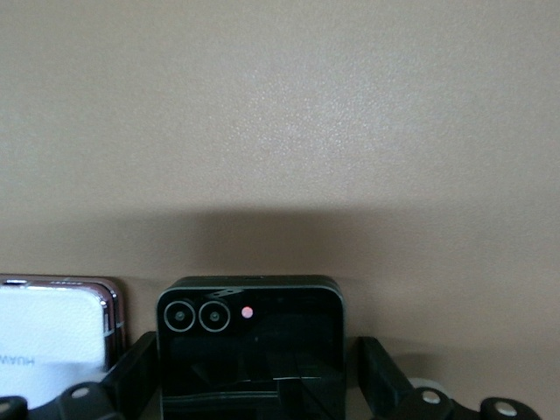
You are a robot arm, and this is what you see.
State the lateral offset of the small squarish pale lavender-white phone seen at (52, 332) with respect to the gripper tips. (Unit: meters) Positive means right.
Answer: -0.08
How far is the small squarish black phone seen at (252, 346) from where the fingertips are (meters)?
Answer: 0.04
